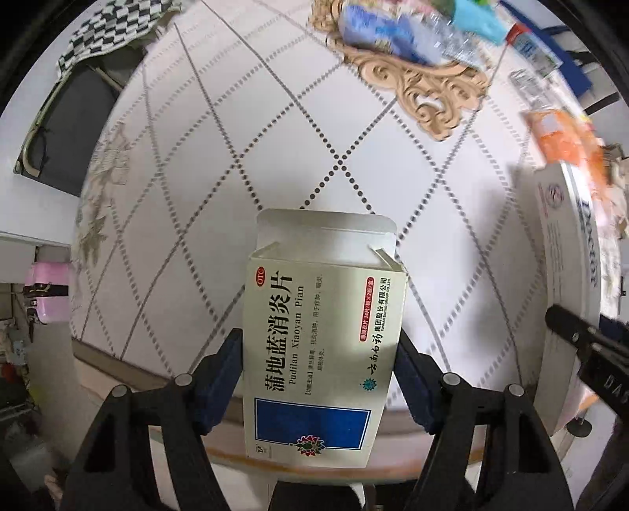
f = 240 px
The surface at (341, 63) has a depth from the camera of 17.5 cm.
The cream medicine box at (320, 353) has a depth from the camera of 9.4 cm.
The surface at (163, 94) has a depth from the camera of 18.0 cm.
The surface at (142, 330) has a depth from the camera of 16.3 cm.
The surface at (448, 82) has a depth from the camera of 17.1 cm.
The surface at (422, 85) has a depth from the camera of 17.1 cm.
